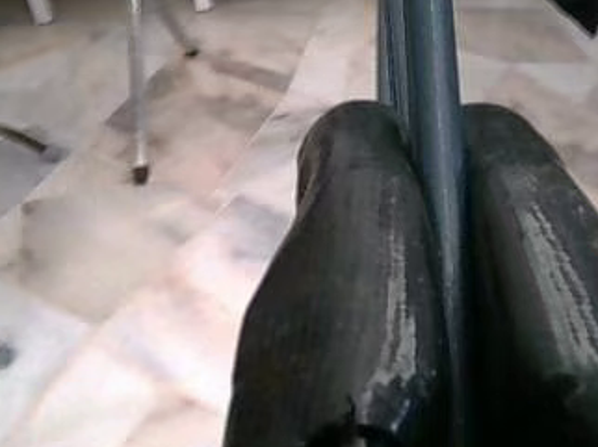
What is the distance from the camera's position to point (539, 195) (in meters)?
0.07

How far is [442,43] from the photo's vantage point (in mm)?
85

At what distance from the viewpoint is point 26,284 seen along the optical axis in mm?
1170

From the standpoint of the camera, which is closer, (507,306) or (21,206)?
(507,306)

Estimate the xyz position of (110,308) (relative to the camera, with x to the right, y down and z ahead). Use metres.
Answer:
(-0.279, 0.124, 1.122)

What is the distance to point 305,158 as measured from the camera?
0.09 metres

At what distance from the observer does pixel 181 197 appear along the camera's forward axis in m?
1.31

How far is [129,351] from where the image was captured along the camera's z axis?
1.06 m

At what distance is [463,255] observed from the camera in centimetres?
7.1

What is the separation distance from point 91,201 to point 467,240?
130.0 cm

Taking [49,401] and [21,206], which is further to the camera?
[21,206]

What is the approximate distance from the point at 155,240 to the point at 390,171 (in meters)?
1.17

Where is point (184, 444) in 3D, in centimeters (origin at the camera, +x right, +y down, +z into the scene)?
(-14.1, 27.1, 94.8)

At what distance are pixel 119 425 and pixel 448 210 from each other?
38.07 inches

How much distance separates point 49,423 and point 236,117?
0.71m

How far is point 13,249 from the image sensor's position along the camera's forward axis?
123.4cm

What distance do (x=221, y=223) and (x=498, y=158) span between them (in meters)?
1.18

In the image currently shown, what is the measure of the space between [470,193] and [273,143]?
1339mm

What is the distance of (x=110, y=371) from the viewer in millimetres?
1036

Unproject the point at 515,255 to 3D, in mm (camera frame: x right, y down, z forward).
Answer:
(19, 3, 65)

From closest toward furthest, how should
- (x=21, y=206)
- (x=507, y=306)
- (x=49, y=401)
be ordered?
(x=507, y=306)
(x=49, y=401)
(x=21, y=206)

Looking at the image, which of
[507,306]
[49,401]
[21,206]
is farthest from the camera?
[21,206]
